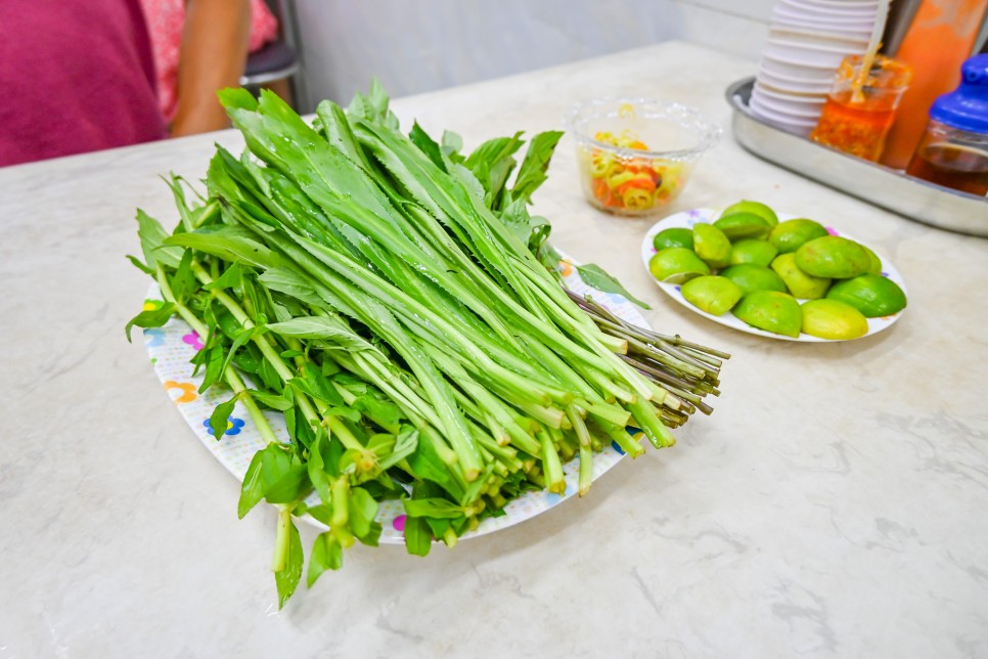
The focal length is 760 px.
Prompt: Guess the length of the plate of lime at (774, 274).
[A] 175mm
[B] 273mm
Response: A

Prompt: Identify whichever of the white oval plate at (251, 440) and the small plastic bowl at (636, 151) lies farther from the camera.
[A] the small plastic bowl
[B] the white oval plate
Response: A

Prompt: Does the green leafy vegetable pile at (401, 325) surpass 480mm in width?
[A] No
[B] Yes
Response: A

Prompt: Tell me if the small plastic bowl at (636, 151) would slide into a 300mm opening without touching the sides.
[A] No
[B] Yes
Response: B

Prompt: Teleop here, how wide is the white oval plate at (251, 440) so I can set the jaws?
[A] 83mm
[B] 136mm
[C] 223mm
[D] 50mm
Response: C

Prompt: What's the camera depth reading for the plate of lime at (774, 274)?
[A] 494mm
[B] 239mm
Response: A

